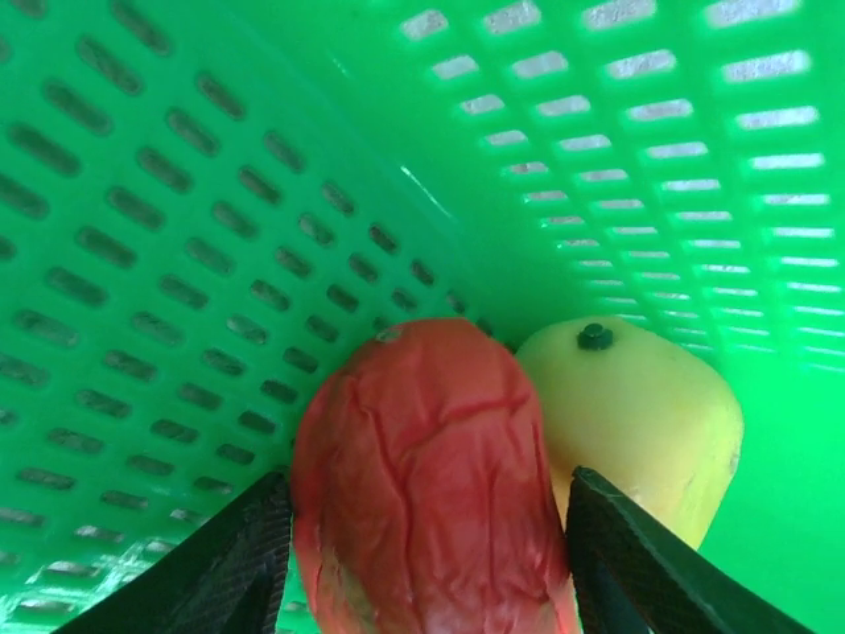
- is the food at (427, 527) left or right of the yellow fruit at (638, 410) in this picture?
Options: right | left
- left
- Is the green basket at (247, 184) to the right of the yellow fruit at (638, 410) or to the left of it, in the image?
Options: right | left
- left
- With respect to the food, does the yellow fruit at (638, 410) appear down or up in the frame?
Options: up | down
- up
- To bring the green basket at (247, 184) over to the food, does the robot need to move it down or up in the image?
Options: down | up
- down
